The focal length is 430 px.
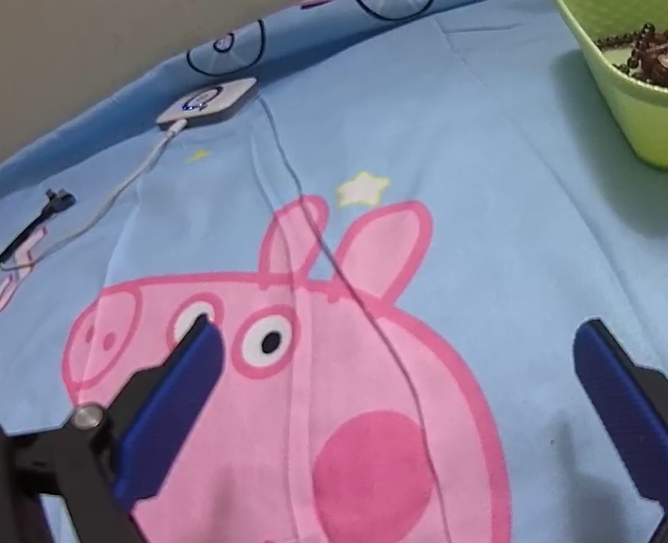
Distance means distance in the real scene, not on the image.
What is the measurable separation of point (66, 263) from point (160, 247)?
103 millimetres

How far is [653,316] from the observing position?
0.12m

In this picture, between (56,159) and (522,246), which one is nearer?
(522,246)

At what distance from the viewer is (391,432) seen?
13.7 centimetres

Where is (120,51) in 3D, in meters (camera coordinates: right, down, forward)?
(-0.219, -0.203, 0.345)

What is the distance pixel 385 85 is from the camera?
271 mm

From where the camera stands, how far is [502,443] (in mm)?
120

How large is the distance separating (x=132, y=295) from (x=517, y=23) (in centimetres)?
33.1

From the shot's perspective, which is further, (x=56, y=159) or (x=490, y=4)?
(x=56, y=159)

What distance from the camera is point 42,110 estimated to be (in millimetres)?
377

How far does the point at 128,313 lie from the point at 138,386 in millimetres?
152

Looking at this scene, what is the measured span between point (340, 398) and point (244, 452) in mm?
43

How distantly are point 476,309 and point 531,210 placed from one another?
0.176ft

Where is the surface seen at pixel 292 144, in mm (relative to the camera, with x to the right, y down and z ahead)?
(-28, -79, 263)

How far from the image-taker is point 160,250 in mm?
244

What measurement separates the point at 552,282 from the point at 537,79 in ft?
0.50

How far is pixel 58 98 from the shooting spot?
0.37 meters

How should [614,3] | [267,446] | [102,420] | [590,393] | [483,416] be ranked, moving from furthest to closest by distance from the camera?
[614,3] → [267,446] → [483,416] → [590,393] → [102,420]

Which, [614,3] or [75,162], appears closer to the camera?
[614,3]

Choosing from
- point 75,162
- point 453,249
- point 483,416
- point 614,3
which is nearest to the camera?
point 483,416

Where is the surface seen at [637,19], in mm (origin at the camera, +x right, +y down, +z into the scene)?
(204, -168, 200)

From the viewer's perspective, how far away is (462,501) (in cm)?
11.4

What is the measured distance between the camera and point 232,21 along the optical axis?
337 millimetres
